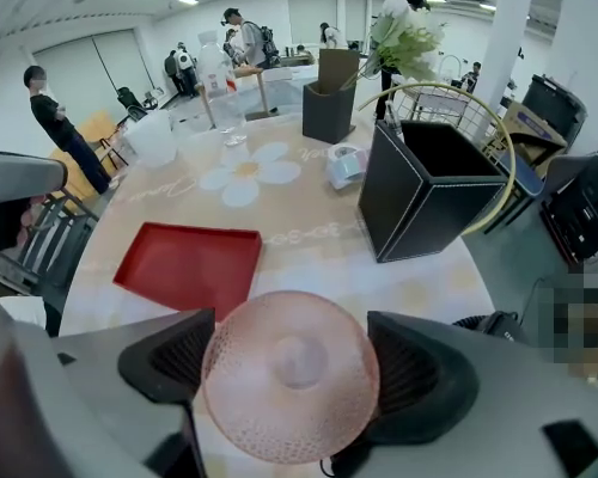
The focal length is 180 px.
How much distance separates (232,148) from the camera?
33.3 cm

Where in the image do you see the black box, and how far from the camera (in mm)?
(426, 196), 101 mm

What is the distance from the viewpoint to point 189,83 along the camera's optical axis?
114.95 inches

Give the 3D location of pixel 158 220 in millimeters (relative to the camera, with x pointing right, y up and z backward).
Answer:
(-227, 26, -246)

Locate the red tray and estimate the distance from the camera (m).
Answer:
(185,262), 0.201 m

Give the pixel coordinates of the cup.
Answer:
(267,417)

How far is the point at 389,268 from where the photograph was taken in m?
0.184

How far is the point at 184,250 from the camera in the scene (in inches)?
8.26

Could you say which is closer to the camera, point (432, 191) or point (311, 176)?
point (432, 191)

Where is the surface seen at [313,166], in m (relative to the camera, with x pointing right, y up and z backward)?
(0.025, 0.118, -0.279)

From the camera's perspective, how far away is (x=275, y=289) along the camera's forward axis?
0.599ft

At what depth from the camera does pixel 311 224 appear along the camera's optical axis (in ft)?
0.728

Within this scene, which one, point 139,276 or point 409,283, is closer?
point 409,283

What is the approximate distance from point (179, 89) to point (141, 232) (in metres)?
5.319

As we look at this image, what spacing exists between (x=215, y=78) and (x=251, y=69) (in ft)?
2.696

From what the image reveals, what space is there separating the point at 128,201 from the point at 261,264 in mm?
336

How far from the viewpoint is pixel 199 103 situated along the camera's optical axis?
2.961m

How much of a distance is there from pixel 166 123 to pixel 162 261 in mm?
318

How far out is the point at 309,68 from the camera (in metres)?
1.480

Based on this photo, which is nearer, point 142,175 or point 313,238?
point 313,238
